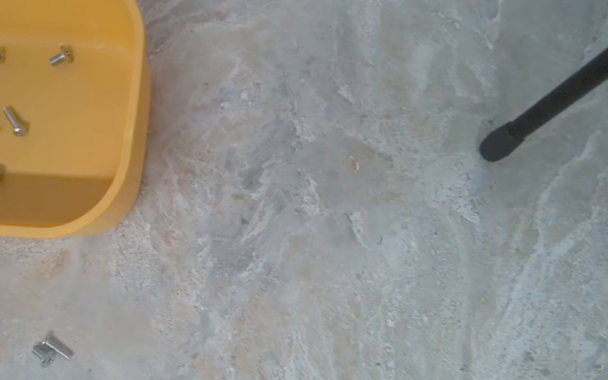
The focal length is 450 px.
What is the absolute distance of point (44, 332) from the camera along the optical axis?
0.287 meters

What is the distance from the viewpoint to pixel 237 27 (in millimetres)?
349

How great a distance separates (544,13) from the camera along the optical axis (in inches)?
14.51

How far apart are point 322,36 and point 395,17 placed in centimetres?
5.6

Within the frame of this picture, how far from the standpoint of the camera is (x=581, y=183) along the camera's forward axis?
13.40 inches

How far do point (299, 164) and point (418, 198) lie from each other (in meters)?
0.087

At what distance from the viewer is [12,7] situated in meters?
0.304

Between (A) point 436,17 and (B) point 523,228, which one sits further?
(A) point 436,17

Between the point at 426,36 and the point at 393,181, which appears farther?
the point at 426,36

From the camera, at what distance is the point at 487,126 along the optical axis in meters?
0.345

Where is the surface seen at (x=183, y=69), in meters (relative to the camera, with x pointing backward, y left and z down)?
(-0.338, 0.094, -0.084)

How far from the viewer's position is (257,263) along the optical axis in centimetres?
31.0

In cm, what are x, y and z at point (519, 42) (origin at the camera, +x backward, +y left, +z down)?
(-36.2, -15.4, -9.8)

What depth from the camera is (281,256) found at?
1.024 feet

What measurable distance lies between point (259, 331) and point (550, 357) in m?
0.193

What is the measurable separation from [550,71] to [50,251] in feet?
1.256

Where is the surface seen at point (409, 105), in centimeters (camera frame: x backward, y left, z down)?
(-34.4, -7.3, -5.5)

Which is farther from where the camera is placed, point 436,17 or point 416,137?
point 436,17

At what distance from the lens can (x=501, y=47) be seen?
14.16 inches

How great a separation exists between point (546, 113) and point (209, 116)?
0.218m

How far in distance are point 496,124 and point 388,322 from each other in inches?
6.04
